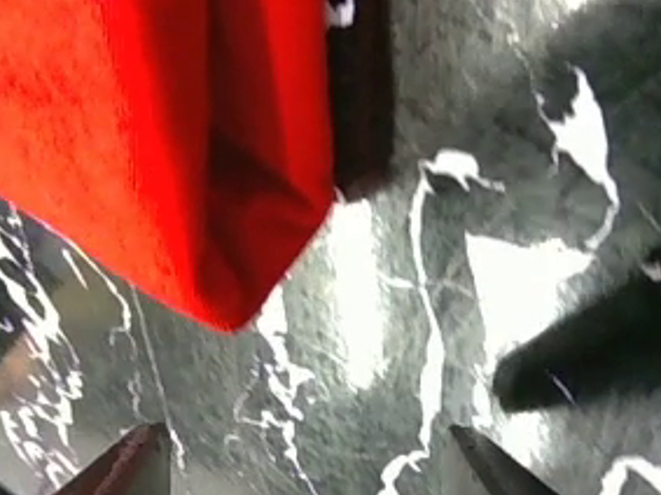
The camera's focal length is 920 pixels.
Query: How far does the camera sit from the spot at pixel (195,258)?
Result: 12.3 centimeters.
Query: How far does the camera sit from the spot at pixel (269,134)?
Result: 12.2 centimeters.
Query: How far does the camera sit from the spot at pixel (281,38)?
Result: 11.4 centimeters.
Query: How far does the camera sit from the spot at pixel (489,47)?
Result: 11.0 centimeters.
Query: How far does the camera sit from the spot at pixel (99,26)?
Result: 10.8 centimeters.
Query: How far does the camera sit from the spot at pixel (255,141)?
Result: 12.3 centimeters.
